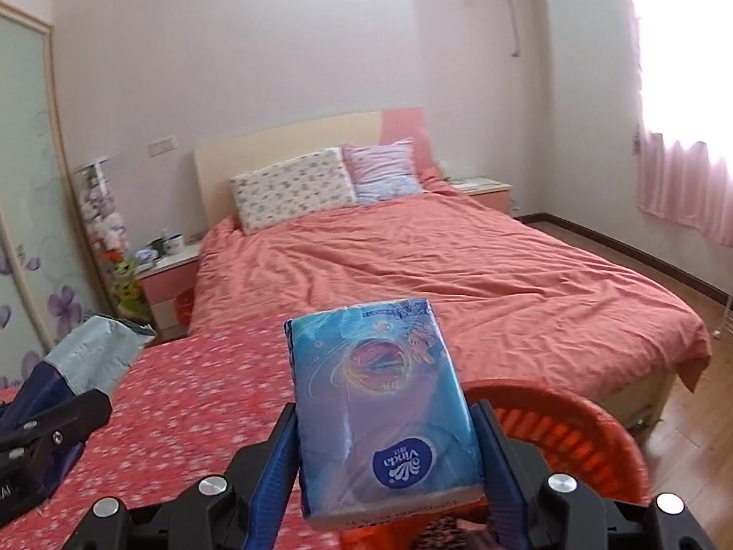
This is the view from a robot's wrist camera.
Prompt: how far between the blue tissue pack at [385, 427] and the orange plastic basket at [581, 441]
Response: 32.8 cm

Prompt: Could you tell me the width of the blue tissue pack?
Response: 4.8 cm

Prompt: Of the two, the red flowered cloth and the blue tissue pack, which one is farther back?
Response: the red flowered cloth

